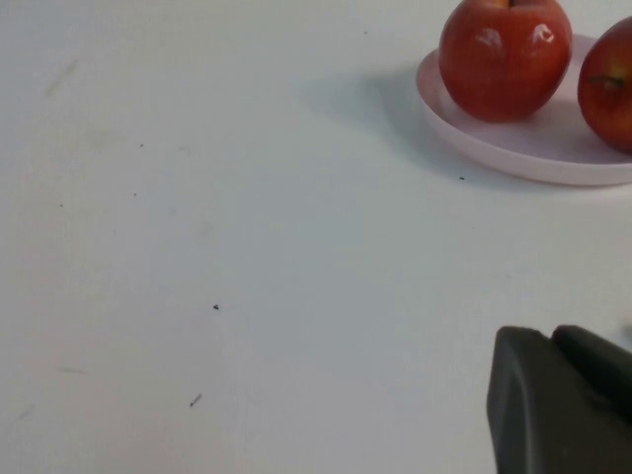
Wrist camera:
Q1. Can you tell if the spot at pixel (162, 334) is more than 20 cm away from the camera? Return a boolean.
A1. True

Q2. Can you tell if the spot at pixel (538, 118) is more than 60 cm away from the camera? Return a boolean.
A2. False

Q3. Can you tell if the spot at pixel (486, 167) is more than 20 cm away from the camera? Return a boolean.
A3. True

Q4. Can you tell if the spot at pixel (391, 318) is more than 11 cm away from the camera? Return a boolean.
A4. True

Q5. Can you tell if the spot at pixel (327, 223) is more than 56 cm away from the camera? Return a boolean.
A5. False

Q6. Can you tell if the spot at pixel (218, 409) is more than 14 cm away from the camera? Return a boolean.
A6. True

